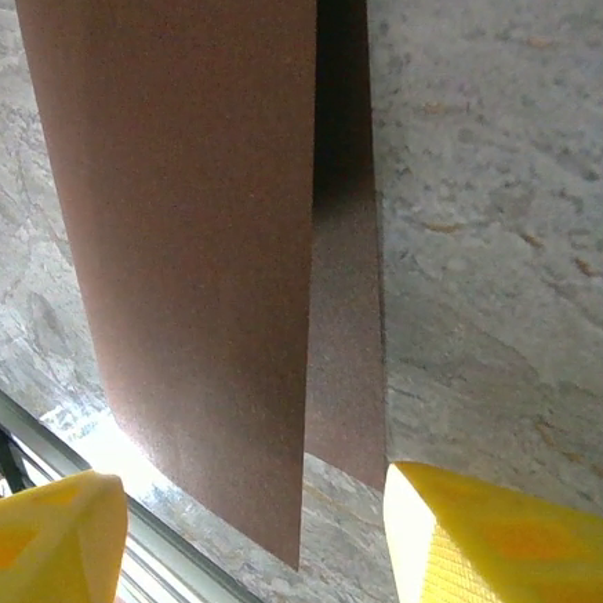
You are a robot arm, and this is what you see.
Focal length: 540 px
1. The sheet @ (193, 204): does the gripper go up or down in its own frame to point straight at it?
up
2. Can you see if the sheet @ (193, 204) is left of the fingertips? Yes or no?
yes
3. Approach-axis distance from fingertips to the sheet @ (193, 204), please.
around 38 mm
